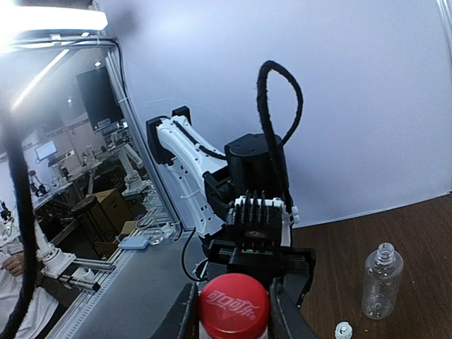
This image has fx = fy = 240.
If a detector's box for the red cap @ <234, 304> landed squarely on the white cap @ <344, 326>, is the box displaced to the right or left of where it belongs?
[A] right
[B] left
[A] right
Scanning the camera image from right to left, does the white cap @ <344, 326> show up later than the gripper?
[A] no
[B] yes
[A] no
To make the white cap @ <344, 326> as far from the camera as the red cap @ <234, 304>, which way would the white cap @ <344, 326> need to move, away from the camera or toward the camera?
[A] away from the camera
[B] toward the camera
[B] toward the camera
